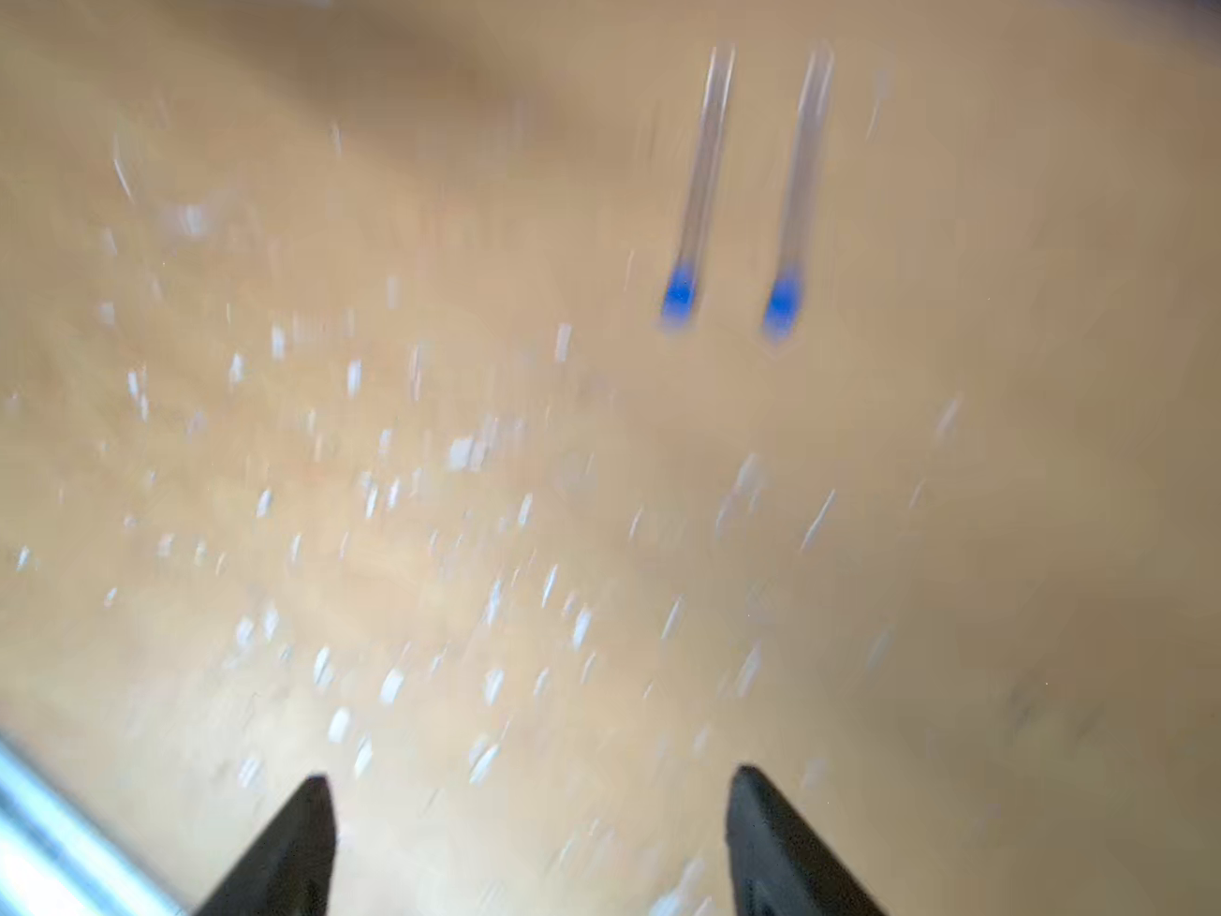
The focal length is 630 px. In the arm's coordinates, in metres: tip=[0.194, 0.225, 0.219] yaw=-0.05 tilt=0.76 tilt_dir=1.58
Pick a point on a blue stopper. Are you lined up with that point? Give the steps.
Blue stopper: at (678, 297)
Going straight down, the gripper lands at: (543, 701)
Gap right in the image: about 0.074 m
Gap up in the image: about 0.195 m
Image right, in the arm's axes = (cos(yaw), sin(yaw)) = (cos(-0.05), sin(-0.05)) = (0.999, -0.050)
Image up, in the arm's axes = (-sin(yaw), cos(yaw)) = (0.050, 0.999)
Move = gap right * image right + gap up * image up = 0.074 * (0.999, -0.050) + 0.195 * (0.050, 0.999) = (0.084, 0.191) m
Goal = tip + move = (0.194, 0.225) + (0.084, 0.191) = (0.278, 0.416) m
Distance to move = sqrt(0.084^2 + 0.191^2) = 0.209 m
Lined up (within 0.02 m)? 0.209 >= 0.02, so no
